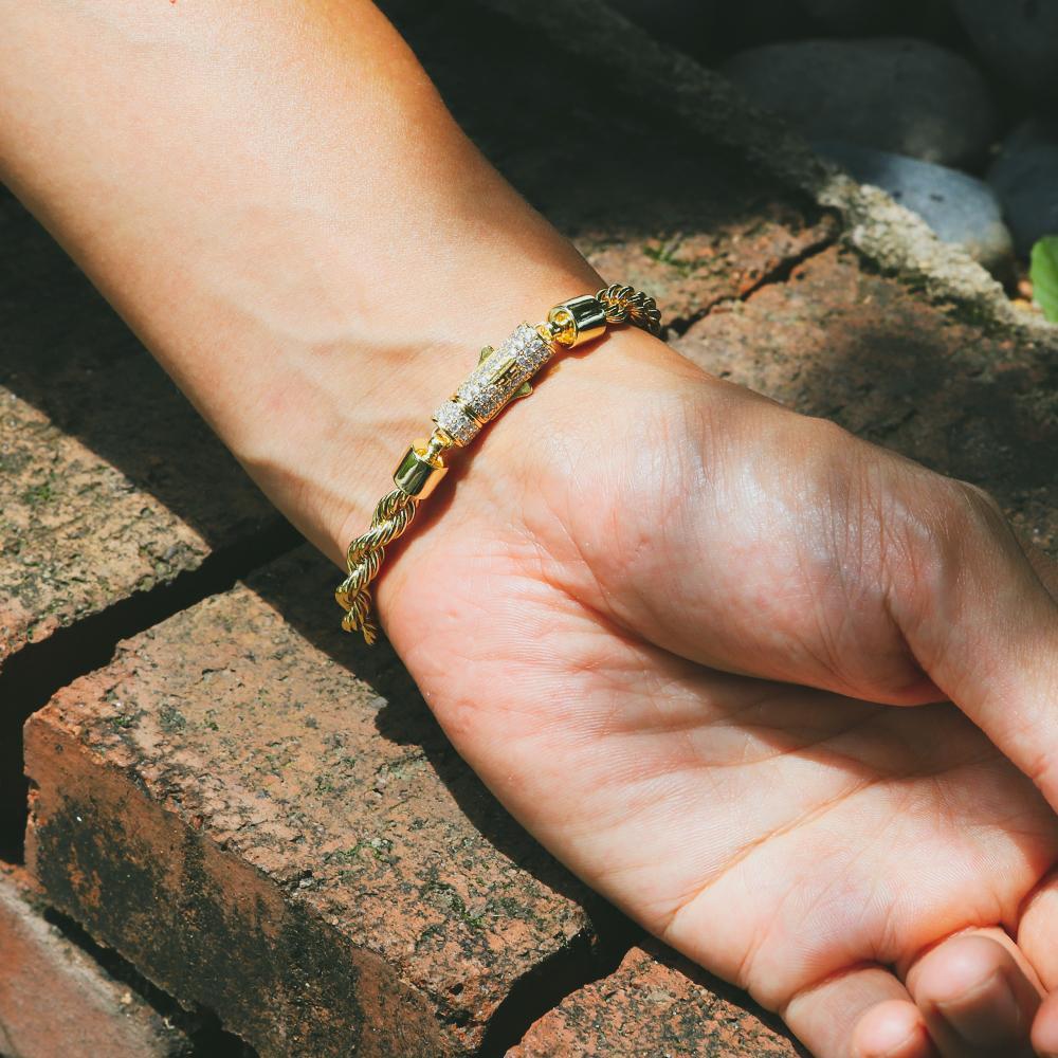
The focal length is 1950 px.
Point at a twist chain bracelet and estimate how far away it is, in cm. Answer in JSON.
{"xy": [471, 416], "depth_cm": 28.3}
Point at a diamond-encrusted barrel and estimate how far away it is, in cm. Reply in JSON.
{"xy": [493, 384], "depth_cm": 28.3}
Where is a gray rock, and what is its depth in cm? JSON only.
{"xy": [874, 94], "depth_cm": 45.9}
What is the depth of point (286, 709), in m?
0.291
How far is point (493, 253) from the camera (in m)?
0.299
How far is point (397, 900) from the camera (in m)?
0.267
